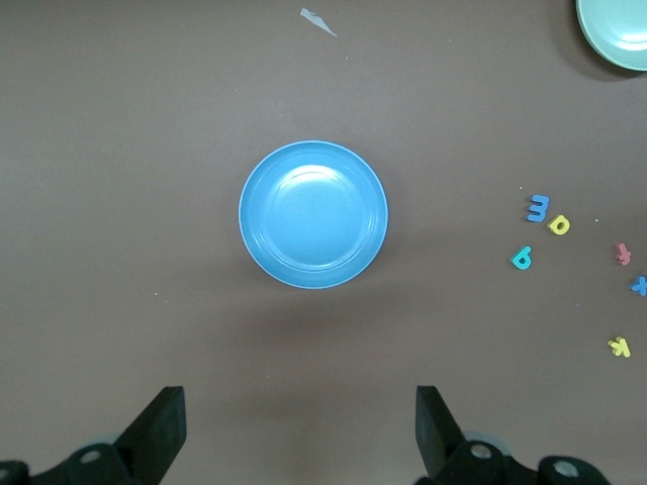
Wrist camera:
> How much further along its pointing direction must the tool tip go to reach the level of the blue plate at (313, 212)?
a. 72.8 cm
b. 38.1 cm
b
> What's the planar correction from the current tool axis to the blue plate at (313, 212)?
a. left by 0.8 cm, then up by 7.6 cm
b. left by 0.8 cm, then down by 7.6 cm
a
